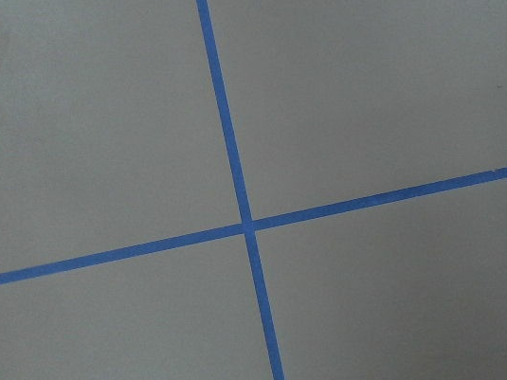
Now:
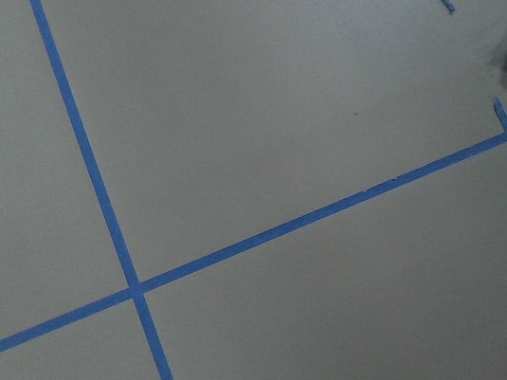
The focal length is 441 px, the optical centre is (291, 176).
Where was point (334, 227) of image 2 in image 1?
[454, 202]
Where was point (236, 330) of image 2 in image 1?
[338, 283]
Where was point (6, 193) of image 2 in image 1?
[137, 111]
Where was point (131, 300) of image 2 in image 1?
[242, 235]
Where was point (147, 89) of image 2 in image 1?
[286, 26]
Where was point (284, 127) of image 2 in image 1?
[421, 88]
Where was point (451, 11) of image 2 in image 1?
out of view
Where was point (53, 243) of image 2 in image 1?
[177, 167]
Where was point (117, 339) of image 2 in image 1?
[225, 269]
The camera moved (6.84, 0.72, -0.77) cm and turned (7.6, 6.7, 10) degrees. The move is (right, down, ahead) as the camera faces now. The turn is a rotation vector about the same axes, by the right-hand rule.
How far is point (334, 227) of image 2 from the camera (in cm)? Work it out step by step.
In image 1: (454, 202)
Lens distortion: small
Without the rotation = (454, 202) rotated by (-7.6, -6.7, -10) degrees = (406, 235)
Shift in x = 406 − 334 = 72 px
Pixels from centre = 406 − 291 = 115 px
Depth = (focal length × move right − pixels from centre × move ahead) ÷ shift = (441 × 6.84 − 115 × (-0.77)) ÷ 72 = (3016.44 − (-88.55)) ÷ 72 = 3104.99 ÷ 72 = 43.1 cm
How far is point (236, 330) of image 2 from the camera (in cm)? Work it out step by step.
In image 1: (338, 283)
Lens distortion: small
Without the rotation = (338, 283) rotated by (-7.6, -6.7, -10) degrees = (311, 340)
Shift in x = 311 − 236 = 75 px
Pixels from centre = 311 − 291 = 20 px
Depth = (focal length × move right − pixels from centre × move ahead) ÷ shift = (441 × 6.84 − 20 × (-0.77)) ÷ 75 = (3016.44 − (-15.4)) ÷ 75 = 3031.84 ÷ 75 = 40.4 cm
